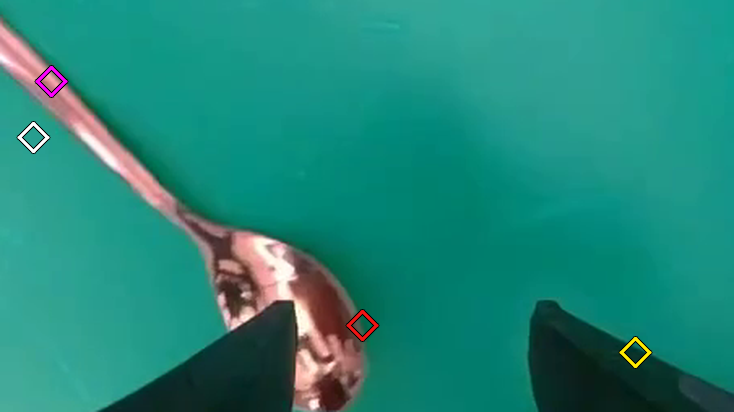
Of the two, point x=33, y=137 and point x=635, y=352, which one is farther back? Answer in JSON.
{"value": "point x=33, y=137"}
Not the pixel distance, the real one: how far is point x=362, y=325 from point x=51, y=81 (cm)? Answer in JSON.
{"value_cm": 10.6}
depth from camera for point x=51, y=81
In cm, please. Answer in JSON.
{"value_cm": 14.1}
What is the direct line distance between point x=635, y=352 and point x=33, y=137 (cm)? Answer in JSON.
{"value_cm": 15.6}
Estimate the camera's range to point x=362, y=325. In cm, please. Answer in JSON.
{"value_cm": 14.1}
